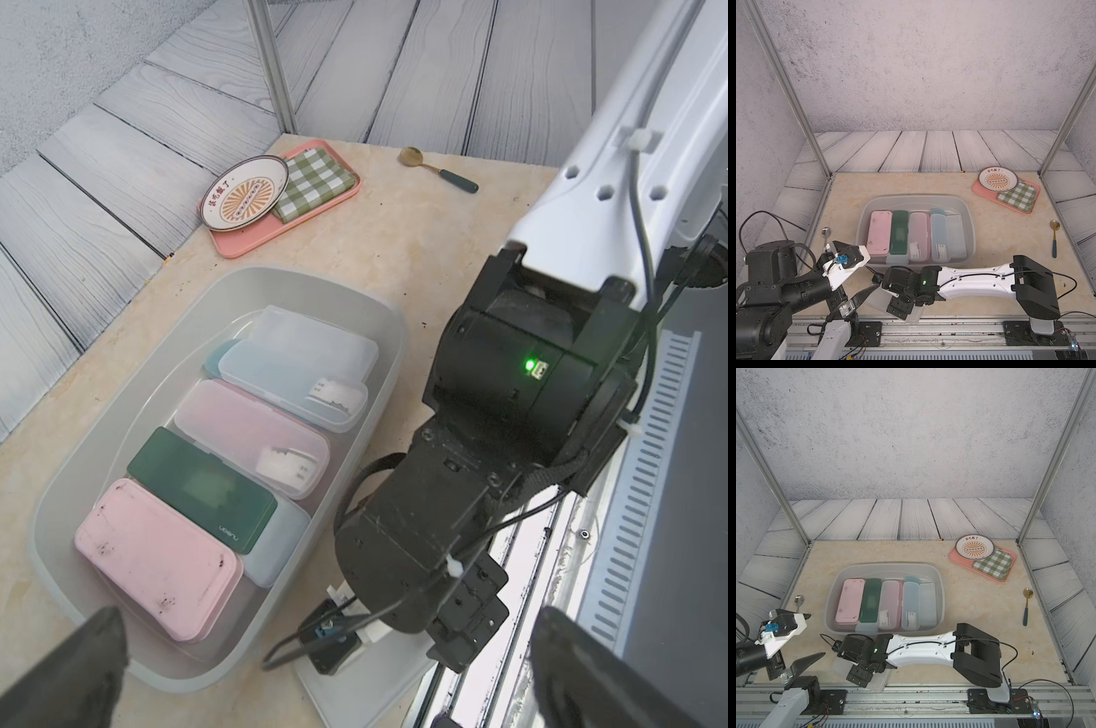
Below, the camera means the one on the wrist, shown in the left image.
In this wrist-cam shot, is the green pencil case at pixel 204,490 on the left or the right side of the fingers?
Left.

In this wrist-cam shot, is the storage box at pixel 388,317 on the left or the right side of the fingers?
Right.

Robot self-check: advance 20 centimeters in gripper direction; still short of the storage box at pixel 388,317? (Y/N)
Y.

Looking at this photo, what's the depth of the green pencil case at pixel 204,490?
46.6 centimeters.

